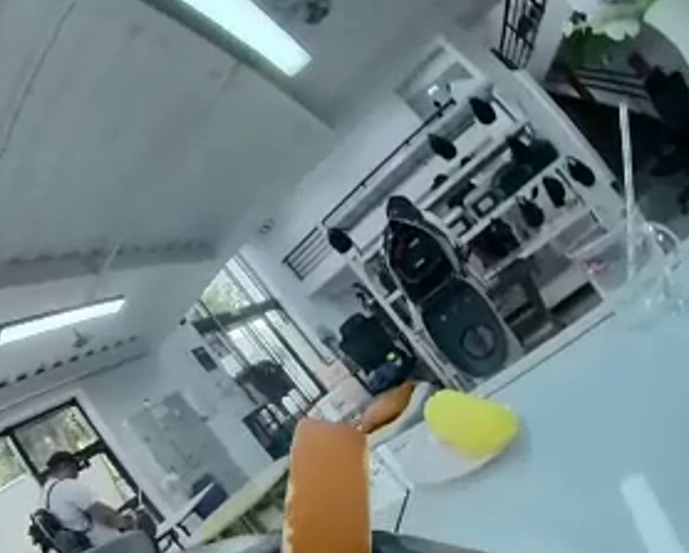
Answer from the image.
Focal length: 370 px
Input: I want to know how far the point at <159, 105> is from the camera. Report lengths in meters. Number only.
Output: 2.252
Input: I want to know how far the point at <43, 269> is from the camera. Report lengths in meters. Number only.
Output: 2.367
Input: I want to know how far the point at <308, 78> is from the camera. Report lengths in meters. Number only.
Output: 3.135
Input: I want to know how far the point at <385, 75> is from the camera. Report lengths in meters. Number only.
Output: 3.570
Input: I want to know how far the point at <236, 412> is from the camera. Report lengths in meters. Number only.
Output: 4.829
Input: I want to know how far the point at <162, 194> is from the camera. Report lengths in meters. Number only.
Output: 2.995
